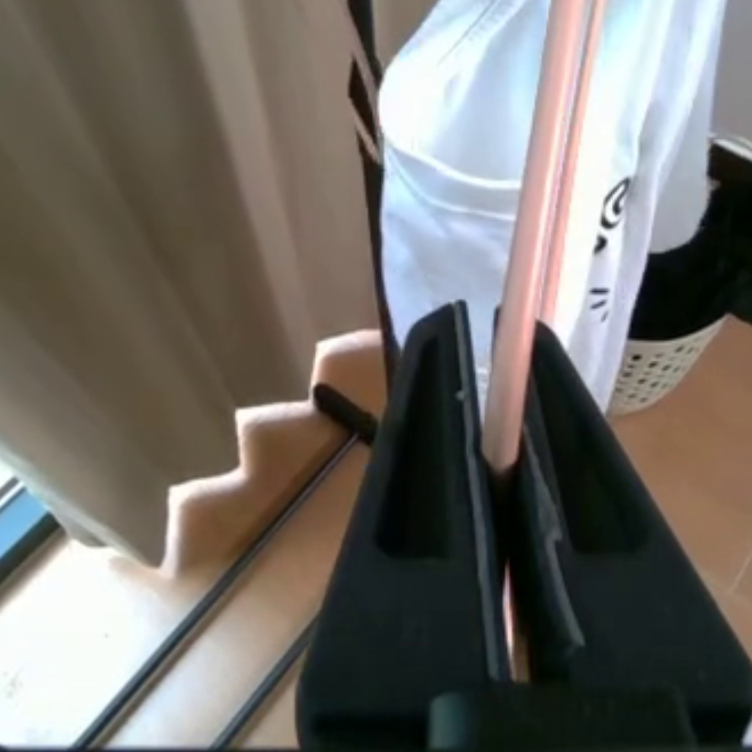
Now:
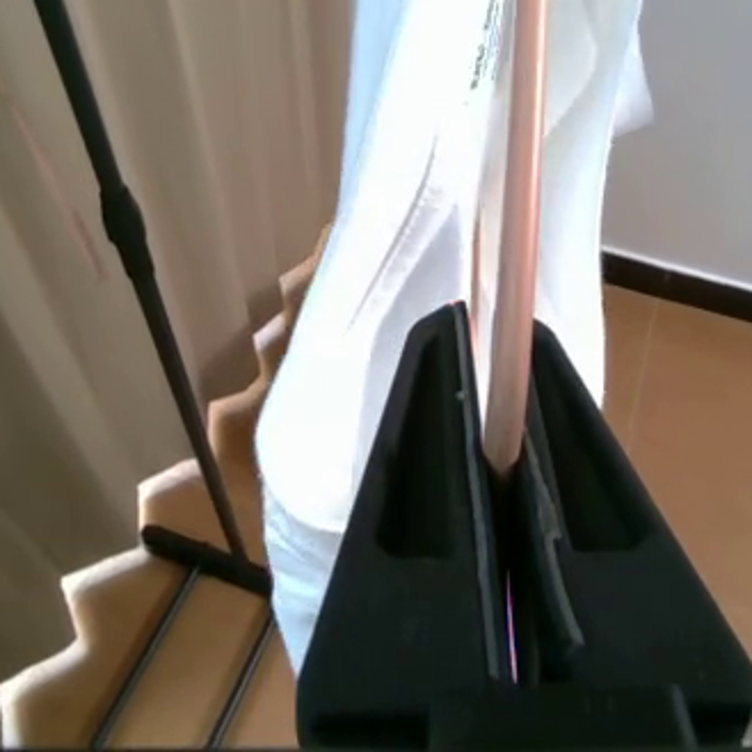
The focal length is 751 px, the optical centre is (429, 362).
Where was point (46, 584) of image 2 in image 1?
[225, 412]
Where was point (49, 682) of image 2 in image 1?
[211, 497]
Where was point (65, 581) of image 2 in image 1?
[239, 413]
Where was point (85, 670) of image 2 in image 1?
[242, 497]
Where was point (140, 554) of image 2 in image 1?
[309, 407]
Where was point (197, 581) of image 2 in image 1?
[354, 446]
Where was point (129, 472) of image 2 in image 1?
[312, 330]
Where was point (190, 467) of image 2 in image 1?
[371, 336]
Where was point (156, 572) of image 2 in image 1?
[321, 427]
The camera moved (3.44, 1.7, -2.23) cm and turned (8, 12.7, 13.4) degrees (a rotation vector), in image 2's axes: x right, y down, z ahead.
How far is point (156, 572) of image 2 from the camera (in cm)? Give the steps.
Match in image 1: (321, 427)
Lens distortion: small
Without the rotation = (321, 427) rotated by (-8, -12.7, -13.4) degrees = (172, 587)
Shift in x = 172 - 156 = 16 px
Pixels from centre = 172 - 429 = -257 px
Depth = (focal length * move right - pixels from centre * move ahead) / shift = (751 * 3.44 - (-257) * (-2.23)) / 16 = (2583.44 - 573.11) / 16 = 2010.33 / 16 = 125.6 cm
